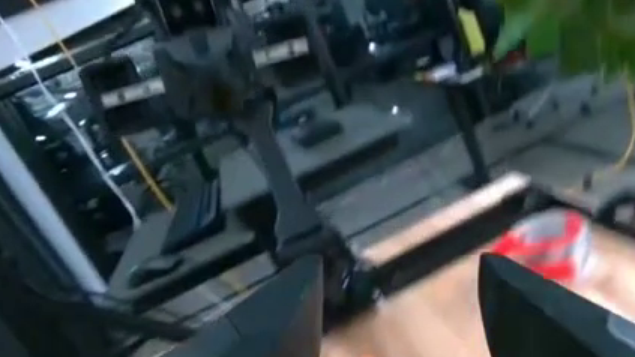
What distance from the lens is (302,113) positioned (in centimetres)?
154.1

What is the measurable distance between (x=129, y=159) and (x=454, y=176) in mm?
2368

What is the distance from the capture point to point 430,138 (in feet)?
12.307

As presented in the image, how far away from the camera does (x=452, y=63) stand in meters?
2.793

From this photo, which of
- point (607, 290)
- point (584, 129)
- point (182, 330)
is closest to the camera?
point (607, 290)

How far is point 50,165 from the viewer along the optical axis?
143.52 inches

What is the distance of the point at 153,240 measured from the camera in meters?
1.296

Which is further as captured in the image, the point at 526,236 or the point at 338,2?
the point at 338,2

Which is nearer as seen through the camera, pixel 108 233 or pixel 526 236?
pixel 526 236

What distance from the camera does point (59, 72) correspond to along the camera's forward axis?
141.28 inches

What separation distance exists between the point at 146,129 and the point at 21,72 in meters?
3.727

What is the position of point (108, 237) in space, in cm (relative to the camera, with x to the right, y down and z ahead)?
(-153.4, 44.2, 372.6)

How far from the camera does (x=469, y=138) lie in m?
3.019

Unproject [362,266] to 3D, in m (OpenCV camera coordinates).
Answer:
(0.072, 0.136, 0.748)

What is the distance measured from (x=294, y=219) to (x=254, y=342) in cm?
62.3

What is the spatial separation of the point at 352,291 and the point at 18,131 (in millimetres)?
3553

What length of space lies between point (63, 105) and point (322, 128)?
2.985 meters

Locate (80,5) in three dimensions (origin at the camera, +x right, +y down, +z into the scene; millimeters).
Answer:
(-1630, -1198, 3521)

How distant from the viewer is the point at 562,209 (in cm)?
71.5

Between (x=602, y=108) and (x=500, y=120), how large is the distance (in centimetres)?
78.7

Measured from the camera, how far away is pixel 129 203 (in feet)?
12.251

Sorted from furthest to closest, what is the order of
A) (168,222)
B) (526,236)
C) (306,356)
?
1. (168,222)
2. (526,236)
3. (306,356)

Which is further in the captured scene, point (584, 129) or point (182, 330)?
point (584, 129)
